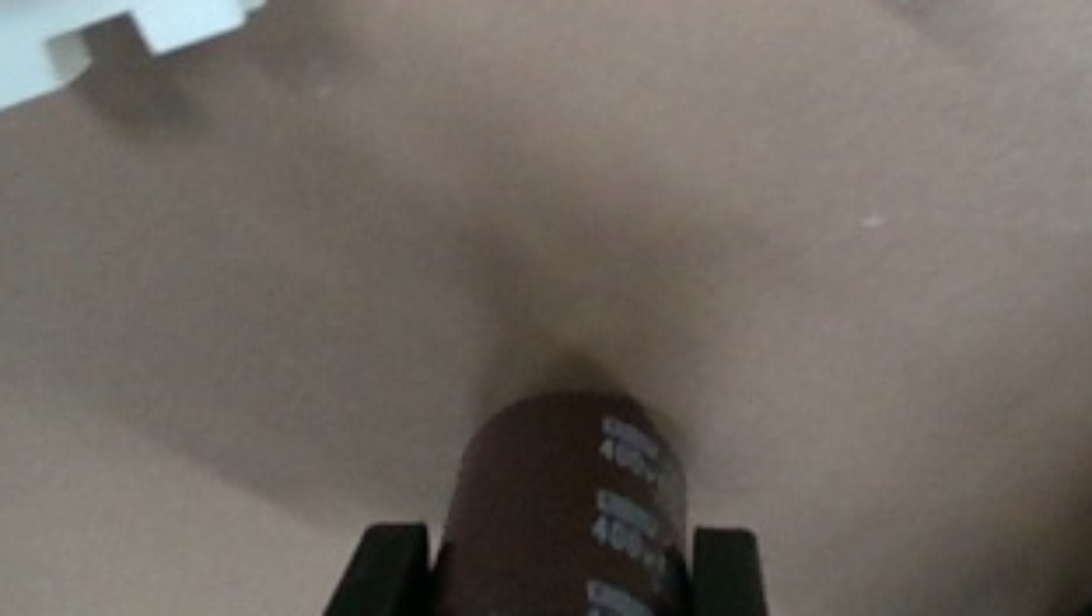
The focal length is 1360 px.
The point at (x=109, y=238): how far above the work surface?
0.000 meters.
